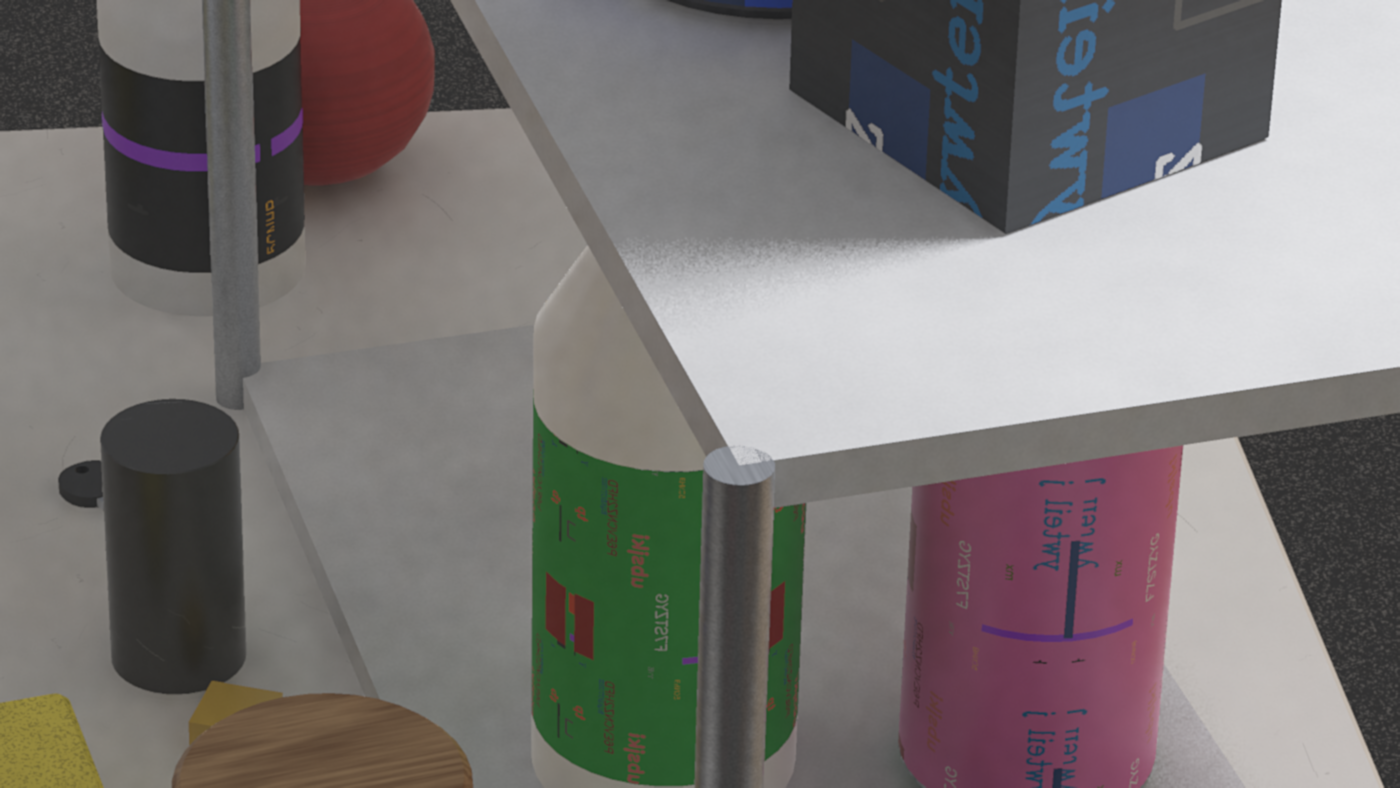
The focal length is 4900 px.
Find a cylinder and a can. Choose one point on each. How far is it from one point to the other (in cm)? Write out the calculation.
Cylinder: at (174, 545), depth ≈ 127.0 cm
Can: at (1039, 624), depth ≈ 120.0 cm
Offset in the image plane ≈ 22.0 cm
Depth offset = 127.0 - 120.0 = 7.0 cm
Straight-line distance = √(offset in the image plane² + depth offset²) = √(22.0² + 7.0²) = 23.1 cm
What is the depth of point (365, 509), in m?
1.353
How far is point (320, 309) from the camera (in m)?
1.463
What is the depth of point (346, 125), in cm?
148.8
